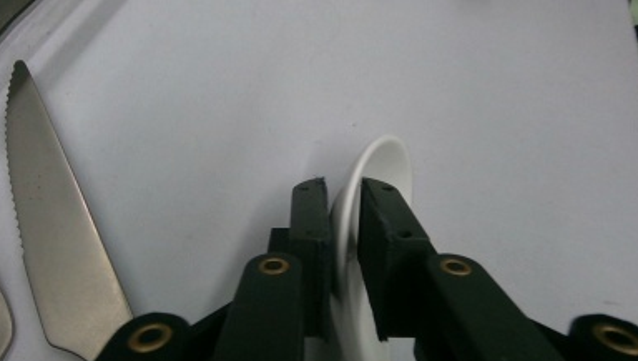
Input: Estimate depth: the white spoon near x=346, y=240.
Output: It's 9.4 centimeters away.
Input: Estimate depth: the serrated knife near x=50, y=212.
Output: It's 10.5 centimeters away.
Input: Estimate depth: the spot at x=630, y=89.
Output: It's 17.4 centimeters away.
